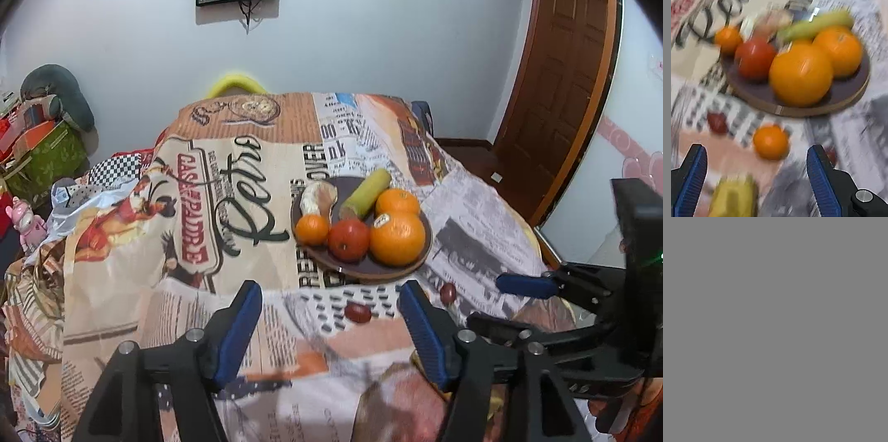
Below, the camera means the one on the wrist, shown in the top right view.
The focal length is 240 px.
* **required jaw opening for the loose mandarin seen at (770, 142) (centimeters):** 3.4
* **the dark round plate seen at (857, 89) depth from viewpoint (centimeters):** 24.7
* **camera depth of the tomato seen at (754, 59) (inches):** 9.9
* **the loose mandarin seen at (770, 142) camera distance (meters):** 0.207
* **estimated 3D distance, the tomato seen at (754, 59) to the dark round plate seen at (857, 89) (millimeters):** 120
